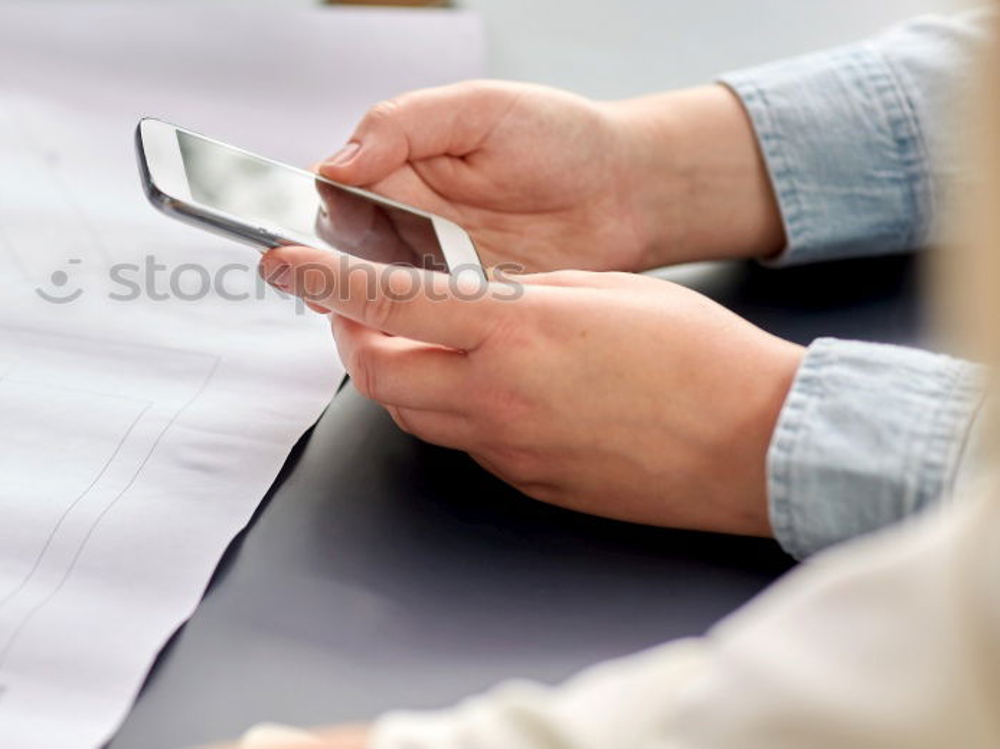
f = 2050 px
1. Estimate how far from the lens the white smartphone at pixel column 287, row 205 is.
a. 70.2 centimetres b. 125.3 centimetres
a. 70.2 centimetres
